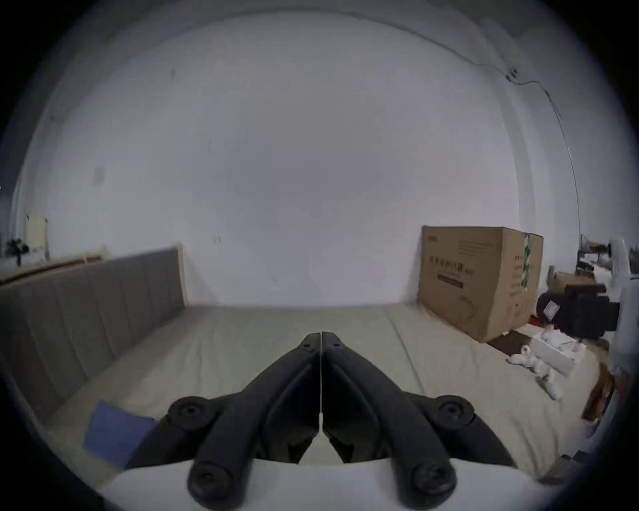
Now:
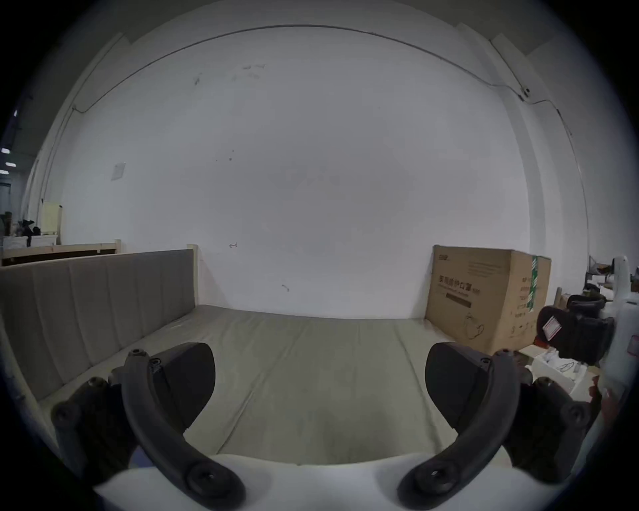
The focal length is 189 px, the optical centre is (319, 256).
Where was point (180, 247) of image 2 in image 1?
[164, 246]
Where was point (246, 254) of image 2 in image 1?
[231, 249]
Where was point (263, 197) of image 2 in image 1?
[243, 189]
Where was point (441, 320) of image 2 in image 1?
[434, 303]
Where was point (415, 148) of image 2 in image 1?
[398, 129]
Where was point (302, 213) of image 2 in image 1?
[285, 202]
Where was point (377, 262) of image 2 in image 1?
[365, 247]
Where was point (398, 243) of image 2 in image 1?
[385, 226]
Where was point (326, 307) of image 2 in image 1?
[317, 296]
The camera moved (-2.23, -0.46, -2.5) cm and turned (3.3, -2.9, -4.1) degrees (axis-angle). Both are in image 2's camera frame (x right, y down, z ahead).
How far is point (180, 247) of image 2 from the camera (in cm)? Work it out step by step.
Match in image 1: (164, 246)
Lens distortion: too large to triangulate
Depth by eye: about 103.3 cm
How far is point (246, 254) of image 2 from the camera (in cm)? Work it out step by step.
Match in image 1: (231, 249)
Lens distortion: too large to triangulate
Depth by eye: about 105.8 cm
